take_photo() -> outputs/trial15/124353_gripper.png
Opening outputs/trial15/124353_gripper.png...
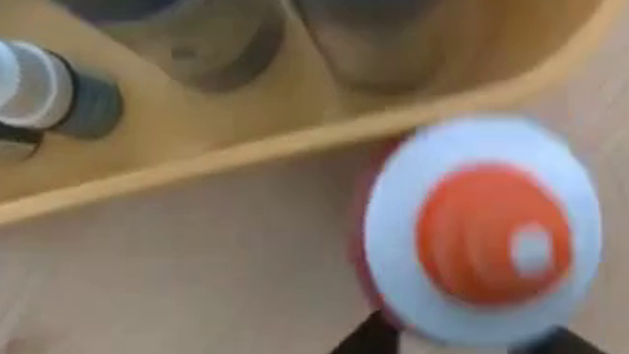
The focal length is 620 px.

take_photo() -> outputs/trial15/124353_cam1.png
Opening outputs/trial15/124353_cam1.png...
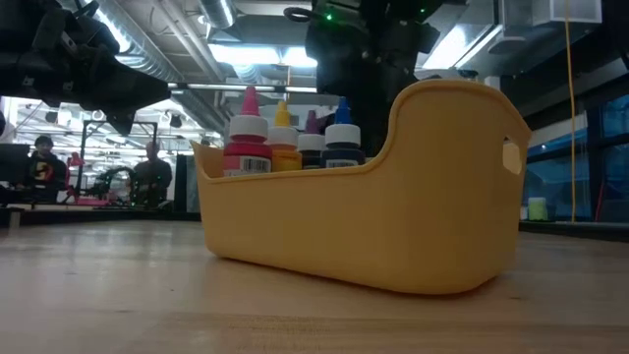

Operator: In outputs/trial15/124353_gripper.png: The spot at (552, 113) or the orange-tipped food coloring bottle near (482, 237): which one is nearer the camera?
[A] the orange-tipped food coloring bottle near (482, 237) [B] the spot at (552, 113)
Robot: [A] the orange-tipped food coloring bottle near (482, 237)
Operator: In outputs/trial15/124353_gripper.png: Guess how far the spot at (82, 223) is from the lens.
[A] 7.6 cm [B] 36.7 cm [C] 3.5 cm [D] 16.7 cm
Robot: [D] 16.7 cm
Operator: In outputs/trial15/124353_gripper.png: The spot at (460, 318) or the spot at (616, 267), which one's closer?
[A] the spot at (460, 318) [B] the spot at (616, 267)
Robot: [A] the spot at (460, 318)
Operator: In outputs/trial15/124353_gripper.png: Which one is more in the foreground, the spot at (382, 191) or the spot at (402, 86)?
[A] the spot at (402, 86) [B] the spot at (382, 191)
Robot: [B] the spot at (382, 191)
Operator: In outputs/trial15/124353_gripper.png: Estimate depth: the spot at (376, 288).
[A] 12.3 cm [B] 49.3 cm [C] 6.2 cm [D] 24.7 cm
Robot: [C] 6.2 cm
